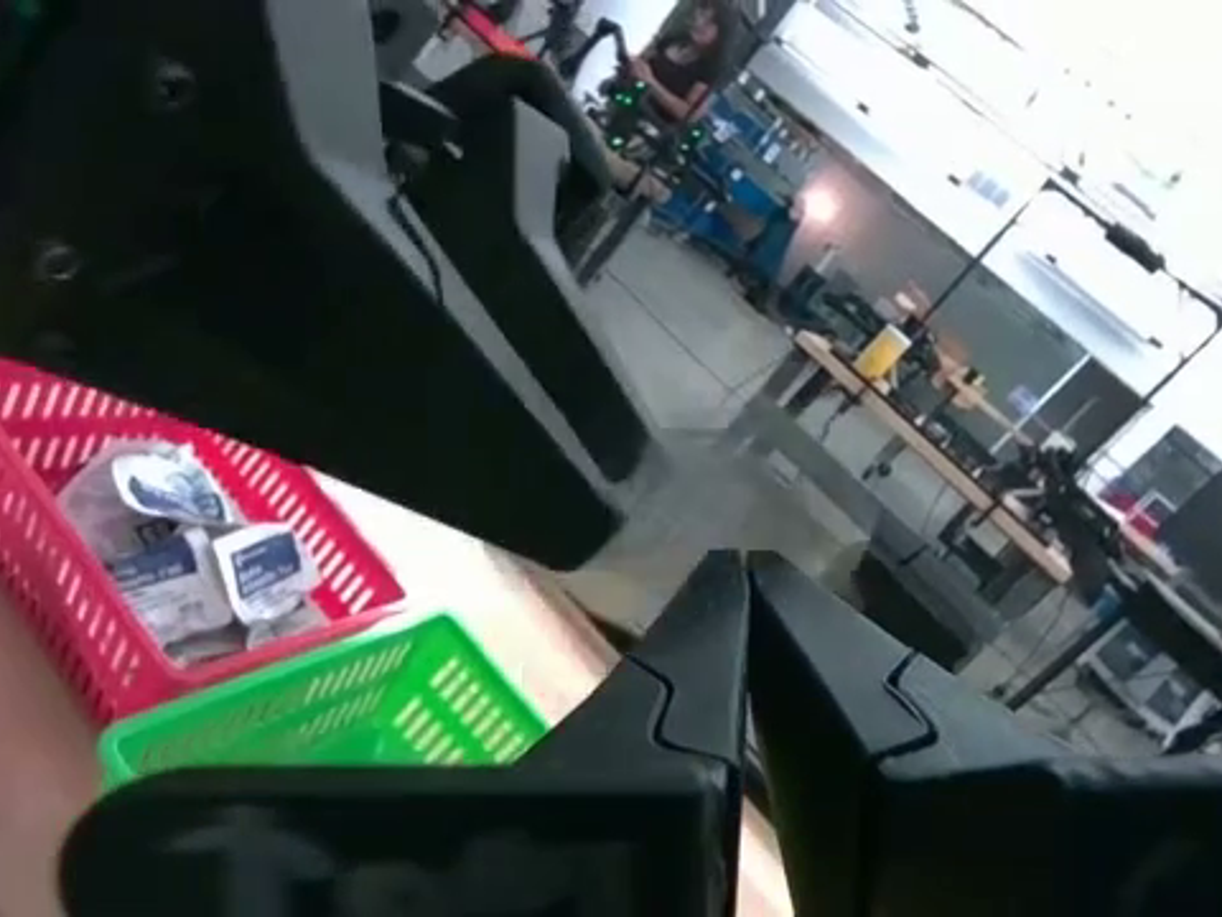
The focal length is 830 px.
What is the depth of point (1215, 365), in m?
3.820
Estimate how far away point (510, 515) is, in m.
0.108
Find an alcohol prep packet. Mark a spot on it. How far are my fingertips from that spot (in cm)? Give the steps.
Where the fingertips would meet: at (765, 591), depth ≈ 10.9 cm
Alcohol prep packet: at (266, 564), depth ≈ 33.1 cm
Forward = object depth - fingertip depth = 33.1 - 10.9 = 22.2 cm
Right of the fingertips ≈ -17.9 cm
Down from the fingertips ≈ 2.7 cm
Total distance = sqrt(forward^2 + right^2 + down^2) = sqrt(22.2^2 + (-17.9)^2 + 2.7^2) = 28.6 cm
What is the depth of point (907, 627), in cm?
264.3
